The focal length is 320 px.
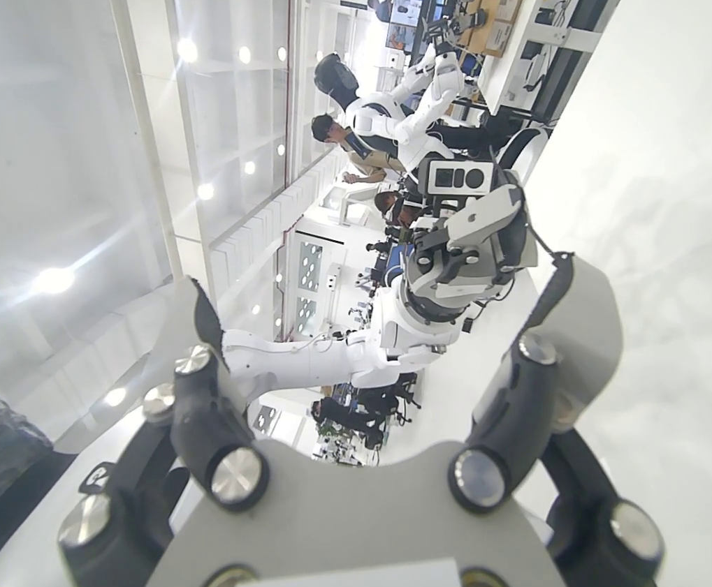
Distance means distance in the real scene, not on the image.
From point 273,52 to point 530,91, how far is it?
11.931ft

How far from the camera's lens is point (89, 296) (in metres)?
3.383

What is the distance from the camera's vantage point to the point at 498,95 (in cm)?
98.4

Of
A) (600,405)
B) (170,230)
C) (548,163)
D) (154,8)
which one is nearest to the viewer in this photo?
(600,405)

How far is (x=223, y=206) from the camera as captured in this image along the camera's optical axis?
13.651ft

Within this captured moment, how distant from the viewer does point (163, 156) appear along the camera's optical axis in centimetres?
319.0

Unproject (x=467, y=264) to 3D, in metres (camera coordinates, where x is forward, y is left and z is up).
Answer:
(0.209, -0.079, 0.021)

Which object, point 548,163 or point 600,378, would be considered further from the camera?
point 548,163

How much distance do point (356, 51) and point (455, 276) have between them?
544.2 centimetres

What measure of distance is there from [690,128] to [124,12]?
3.760 meters

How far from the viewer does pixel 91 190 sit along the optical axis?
2988 millimetres

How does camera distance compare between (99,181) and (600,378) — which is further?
(99,181)

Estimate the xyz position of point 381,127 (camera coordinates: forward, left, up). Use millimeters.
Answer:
(1419, -126, 816)

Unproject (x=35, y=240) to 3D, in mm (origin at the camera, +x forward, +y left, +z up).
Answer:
(2765, 2567, 465)

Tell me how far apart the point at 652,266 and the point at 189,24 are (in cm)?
398.0

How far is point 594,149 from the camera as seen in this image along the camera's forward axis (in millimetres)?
318

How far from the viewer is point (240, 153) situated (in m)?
4.022

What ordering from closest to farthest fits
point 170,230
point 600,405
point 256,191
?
1. point 600,405
2. point 170,230
3. point 256,191

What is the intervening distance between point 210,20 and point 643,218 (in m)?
4.139

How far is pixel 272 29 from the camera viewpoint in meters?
3.651

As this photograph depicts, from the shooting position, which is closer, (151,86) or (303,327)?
(151,86)

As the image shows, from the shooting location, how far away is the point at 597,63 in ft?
1.094

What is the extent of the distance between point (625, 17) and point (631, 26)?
0.029 meters
